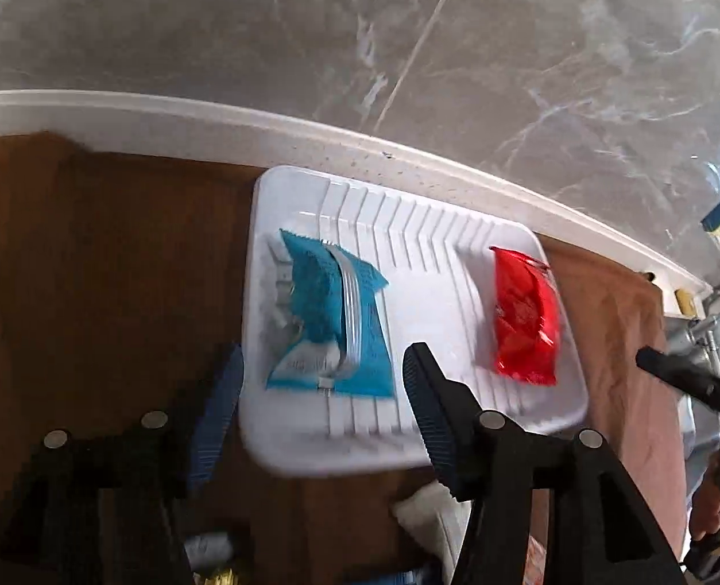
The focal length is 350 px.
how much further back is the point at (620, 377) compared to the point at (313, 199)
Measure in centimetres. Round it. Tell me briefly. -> Just about 9 cm.
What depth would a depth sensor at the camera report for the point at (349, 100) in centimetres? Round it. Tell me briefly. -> The depth is 24 cm.
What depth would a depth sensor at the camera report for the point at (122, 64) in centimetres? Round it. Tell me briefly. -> It's about 17 cm away.
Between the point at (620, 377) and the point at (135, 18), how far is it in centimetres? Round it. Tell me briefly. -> Somewhere around 62 cm.
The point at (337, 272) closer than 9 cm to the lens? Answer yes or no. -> no
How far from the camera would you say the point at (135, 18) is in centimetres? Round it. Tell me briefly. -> 14 cm from the camera.
